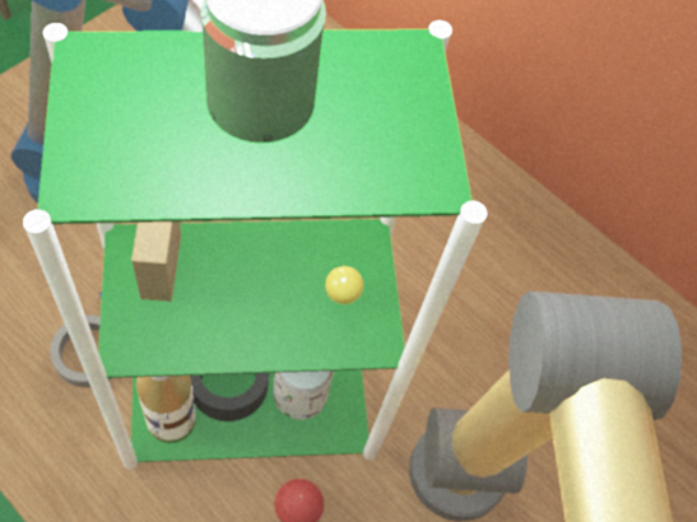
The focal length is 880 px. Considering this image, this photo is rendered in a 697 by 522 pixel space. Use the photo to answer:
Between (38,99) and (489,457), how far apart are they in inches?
28.11

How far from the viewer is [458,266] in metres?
0.717

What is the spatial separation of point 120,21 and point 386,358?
2.966 feet

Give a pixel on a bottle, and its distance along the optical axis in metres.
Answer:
(167, 406), 1.039 metres

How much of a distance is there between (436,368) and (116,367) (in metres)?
0.521

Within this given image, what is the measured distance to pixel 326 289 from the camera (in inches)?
36.73

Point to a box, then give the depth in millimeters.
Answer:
(156,259), 855 millimeters

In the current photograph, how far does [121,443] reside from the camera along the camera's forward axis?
1044 millimetres

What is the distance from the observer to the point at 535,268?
4.455ft

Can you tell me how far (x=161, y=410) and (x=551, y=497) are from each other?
530 mm

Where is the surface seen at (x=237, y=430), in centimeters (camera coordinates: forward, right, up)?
(117.6, -14.9, -22.9)

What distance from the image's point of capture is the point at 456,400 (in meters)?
1.238

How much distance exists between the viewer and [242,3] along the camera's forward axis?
1.898 ft

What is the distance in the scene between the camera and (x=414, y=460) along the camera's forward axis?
1154mm

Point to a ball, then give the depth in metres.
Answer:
(344, 285), 0.918 metres

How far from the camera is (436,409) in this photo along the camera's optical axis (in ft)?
3.574

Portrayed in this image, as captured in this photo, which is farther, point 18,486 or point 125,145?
point 18,486

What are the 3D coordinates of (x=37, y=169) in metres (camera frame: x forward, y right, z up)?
(1.243, -0.449, 0.132)

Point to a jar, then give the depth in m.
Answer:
(261, 49), 0.582 m
